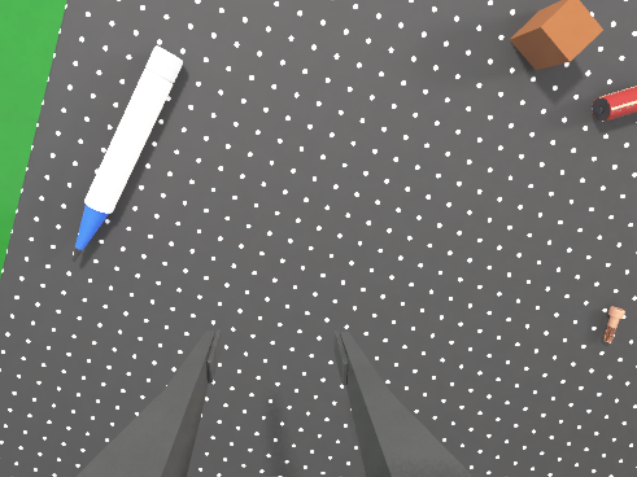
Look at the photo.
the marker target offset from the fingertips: Left: 9 centimetres; up: 7 centimetres; forward: 9 centimetres.
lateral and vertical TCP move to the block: Right: 14 centimetres; up: 13 centimetres.
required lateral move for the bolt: Right.
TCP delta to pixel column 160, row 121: Left: 7 centimetres; up: 9 centimetres; forward: 10 centimetres.
